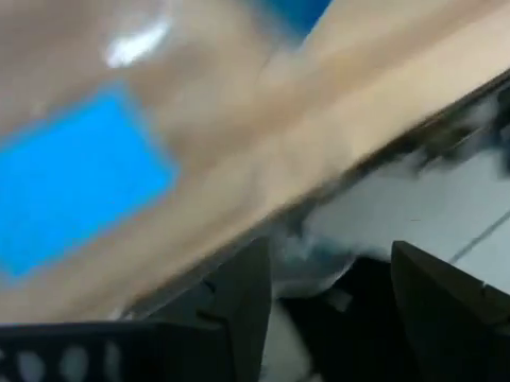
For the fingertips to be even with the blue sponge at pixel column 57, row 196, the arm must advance 8.5 centimetres.
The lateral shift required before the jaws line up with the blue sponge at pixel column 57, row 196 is 15.1 centimetres left.
